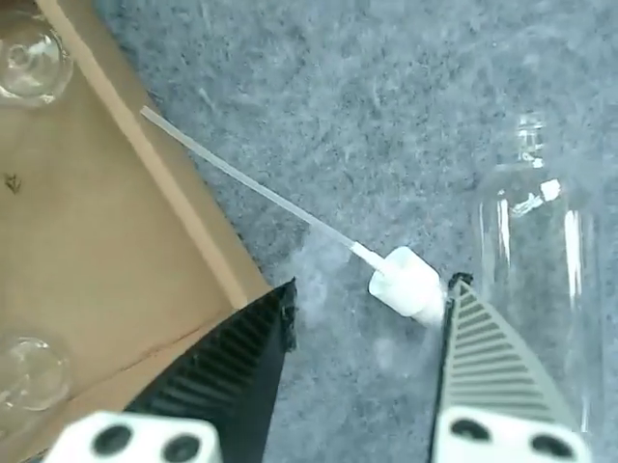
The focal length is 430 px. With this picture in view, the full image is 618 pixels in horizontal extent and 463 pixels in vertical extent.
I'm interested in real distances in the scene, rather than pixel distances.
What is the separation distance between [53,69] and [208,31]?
6.1 cm

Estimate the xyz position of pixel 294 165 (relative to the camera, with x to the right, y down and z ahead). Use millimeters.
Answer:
(-6, -26, 173)

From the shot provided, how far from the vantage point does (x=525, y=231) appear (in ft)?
0.578

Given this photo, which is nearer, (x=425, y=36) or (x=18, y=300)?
(x=425, y=36)

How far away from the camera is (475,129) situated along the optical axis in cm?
16.9

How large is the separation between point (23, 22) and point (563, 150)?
21.1 centimetres

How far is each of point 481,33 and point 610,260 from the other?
0.105 m

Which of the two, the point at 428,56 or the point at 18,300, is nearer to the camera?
the point at 428,56

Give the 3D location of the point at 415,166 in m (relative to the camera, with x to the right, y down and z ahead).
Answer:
(0.042, -0.026, 0.172)

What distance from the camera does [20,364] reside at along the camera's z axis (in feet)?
0.618

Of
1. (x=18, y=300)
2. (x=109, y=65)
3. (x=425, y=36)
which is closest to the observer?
(x=109, y=65)

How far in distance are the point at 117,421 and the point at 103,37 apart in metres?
0.131

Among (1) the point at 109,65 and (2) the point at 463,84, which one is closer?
(1) the point at 109,65

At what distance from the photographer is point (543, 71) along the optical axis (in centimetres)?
16.4

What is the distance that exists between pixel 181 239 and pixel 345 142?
0.077 meters

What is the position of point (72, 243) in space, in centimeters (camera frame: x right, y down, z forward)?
(-9.6, 0.5, 17.9)

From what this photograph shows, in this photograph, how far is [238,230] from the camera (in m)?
0.178

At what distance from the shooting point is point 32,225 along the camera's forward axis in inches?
7.01

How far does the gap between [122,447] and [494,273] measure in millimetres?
153

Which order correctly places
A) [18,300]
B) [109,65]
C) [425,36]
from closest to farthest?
[109,65]
[425,36]
[18,300]

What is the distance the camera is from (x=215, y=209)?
0.166 meters

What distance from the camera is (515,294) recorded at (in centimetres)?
18.2

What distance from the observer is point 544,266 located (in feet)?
0.587
